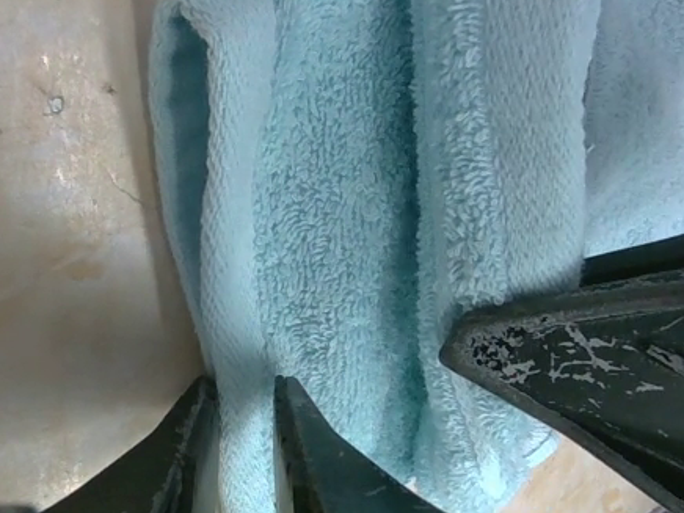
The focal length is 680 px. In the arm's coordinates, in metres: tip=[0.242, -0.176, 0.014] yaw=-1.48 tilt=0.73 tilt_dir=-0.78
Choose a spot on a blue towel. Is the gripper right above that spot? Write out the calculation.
Blue towel: pixel (465, 105)
Going straight down, the gripper lands at: (243, 393)
Error right in the image ≈ 0.034 m
Error up in the image ≈ 0.062 m
Image right, in the arm's axes = (cos(yaw), sin(yaw)) = (cos(-1.48), sin(-1.48)) = (0.091, -0.996)
Image up, in the arm's axes = (-sin(yaw), cos(yaw)) = (0.996, 0.091)
Move = error right * image right + error up * image up = 0.034 * (0.091, -0.996) + 0.062 * (0.996, 0.091) = (0.065, -0.028) m
Target = tip + move = (0.242, -0.176) + (0.065, -0.028) = (0.307, -0.204) m
Length of the move = sqrt(0.065^2 + (-0.028)^2) = 0.071 m
Lined up (within 0.02 m)? 0.071 >= 0.02, so no
